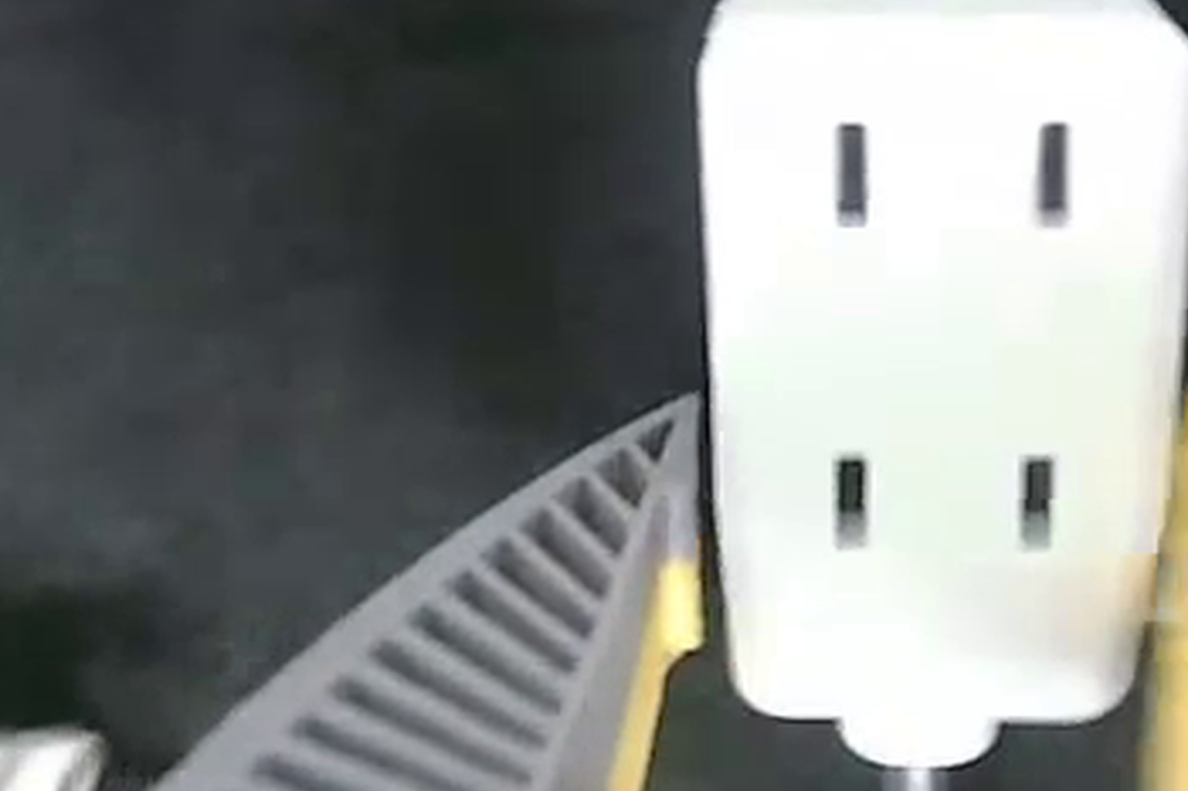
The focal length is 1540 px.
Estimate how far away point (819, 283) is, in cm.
9.8
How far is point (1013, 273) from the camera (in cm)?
9.7
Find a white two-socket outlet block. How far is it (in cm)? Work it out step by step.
Position in the image: (948, 157)
Edge pixels: (711, 366), (1182, 366)
Apparent size = 1182 - 711 = 471 px
Physical size: about 3.1 cm
Distance from the camera = focal length * physical size / apparent size = 1540 * 3.1 / 471 = 10.1 cm
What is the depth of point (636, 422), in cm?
11.6
